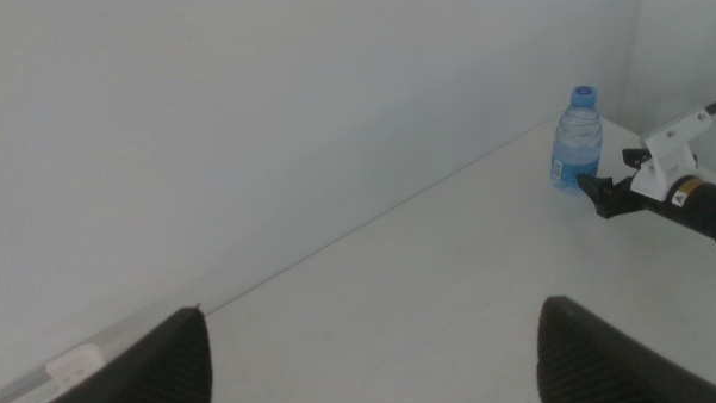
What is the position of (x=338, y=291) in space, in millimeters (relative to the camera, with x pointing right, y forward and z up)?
(-27, 755, -126)

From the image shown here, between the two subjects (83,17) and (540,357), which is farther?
(83,17)

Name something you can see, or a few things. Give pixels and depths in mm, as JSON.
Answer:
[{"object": "bottle", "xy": [577, 136], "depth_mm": 745}]

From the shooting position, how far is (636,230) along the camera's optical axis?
732 mm

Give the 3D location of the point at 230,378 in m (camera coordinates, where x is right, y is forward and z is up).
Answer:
(-0.162, 0.687, -0.225)

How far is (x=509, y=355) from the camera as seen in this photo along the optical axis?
637mm

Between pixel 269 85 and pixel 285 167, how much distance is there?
0.120 meters

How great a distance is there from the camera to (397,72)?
0.707m

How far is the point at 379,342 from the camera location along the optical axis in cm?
68.3

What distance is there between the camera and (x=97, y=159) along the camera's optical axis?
0.552 meters

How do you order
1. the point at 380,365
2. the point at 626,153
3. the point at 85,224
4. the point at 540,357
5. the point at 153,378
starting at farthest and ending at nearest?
the point at 626,153 → the point at 380,365 → the point at 85,224 → the point at 540,357 → the point at 153,378

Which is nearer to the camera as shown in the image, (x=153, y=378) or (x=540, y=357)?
(x=153, y=378)

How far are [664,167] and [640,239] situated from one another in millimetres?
135

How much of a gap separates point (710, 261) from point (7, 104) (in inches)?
31.24

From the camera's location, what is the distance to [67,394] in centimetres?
8.2

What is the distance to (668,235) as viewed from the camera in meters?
0.717

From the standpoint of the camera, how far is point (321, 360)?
680 millimetres

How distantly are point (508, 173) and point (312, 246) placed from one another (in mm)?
333
